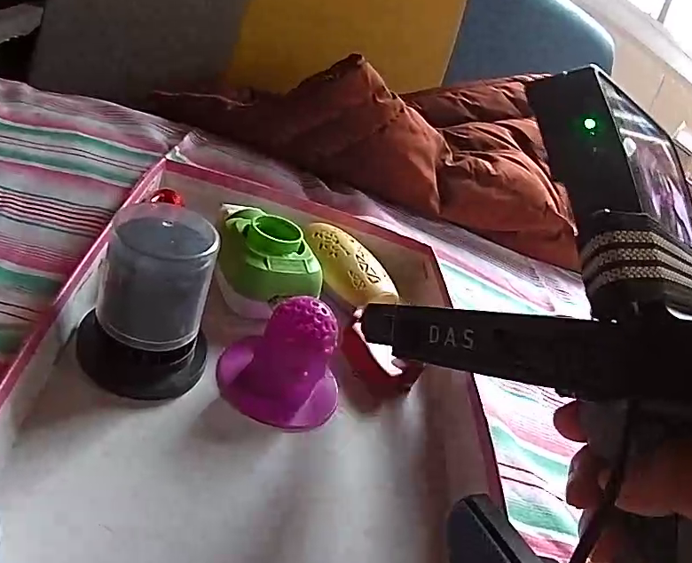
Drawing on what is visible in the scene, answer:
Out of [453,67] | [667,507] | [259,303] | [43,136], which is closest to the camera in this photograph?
[667,507]

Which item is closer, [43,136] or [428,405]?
[428,405]

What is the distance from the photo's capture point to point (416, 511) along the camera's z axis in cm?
21.6

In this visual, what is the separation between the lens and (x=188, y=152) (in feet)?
1.363

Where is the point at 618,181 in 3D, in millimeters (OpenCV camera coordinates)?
(80, -30, 143)

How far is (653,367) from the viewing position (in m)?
0.127

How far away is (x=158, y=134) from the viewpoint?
16.63 inches

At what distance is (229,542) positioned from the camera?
17.1 cm

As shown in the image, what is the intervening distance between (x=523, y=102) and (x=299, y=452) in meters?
0.659

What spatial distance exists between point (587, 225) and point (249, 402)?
0.152 meters

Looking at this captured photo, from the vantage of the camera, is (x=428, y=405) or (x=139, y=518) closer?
(x=139, y=518)

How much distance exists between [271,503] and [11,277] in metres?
0.170

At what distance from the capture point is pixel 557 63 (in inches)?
39.61

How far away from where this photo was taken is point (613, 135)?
0.473 feet

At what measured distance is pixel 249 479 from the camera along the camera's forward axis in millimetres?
196

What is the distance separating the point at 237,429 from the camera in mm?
214

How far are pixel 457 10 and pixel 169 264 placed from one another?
955 millimetres

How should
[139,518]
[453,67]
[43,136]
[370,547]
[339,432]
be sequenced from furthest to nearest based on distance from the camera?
[453,67], [43,136], [339,432], [370,547], [139,518]

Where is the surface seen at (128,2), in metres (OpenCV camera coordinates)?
(-0.363, -0.522, 0.844)

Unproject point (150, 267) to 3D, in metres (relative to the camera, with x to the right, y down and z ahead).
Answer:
(-0.069, -0.005, 0.185)

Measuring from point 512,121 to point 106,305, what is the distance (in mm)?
623

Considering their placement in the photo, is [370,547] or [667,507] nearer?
[667,507]

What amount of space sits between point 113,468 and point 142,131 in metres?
0.324
